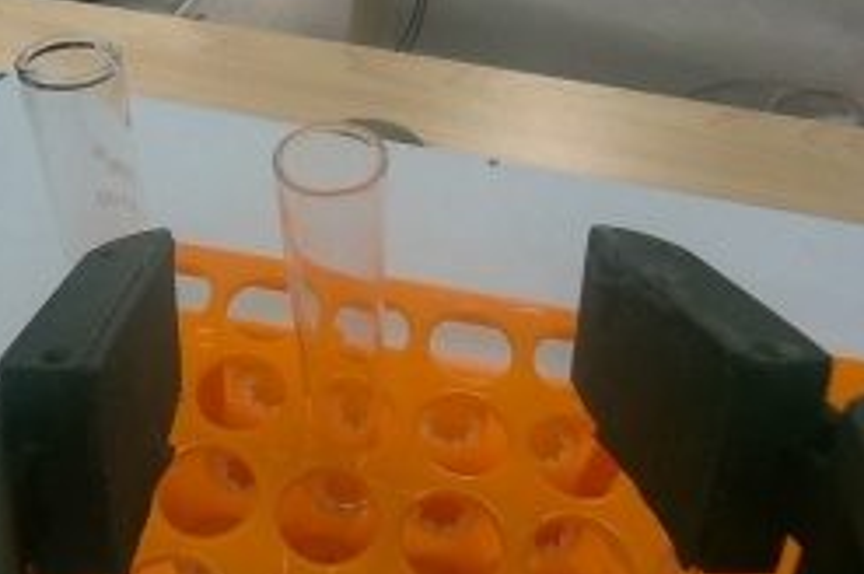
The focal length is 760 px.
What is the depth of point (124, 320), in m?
0.078
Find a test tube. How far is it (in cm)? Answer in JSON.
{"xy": [327, 155], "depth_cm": 10.1}
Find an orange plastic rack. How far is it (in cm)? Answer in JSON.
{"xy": [435, 572], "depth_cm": 13.4}
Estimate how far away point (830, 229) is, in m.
0.271
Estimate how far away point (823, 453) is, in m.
0.072
